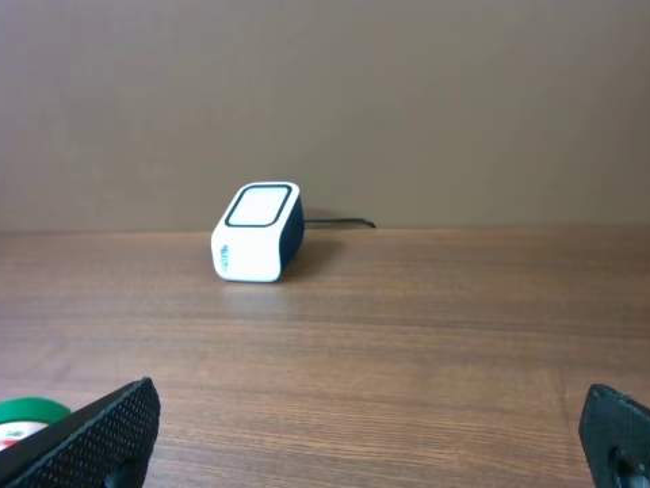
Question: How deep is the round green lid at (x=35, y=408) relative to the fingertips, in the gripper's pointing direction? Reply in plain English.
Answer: Looks like 13.9 centimeters.

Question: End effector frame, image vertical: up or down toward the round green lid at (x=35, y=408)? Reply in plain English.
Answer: I'd say down.

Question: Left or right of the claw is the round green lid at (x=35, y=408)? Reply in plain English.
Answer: Left!

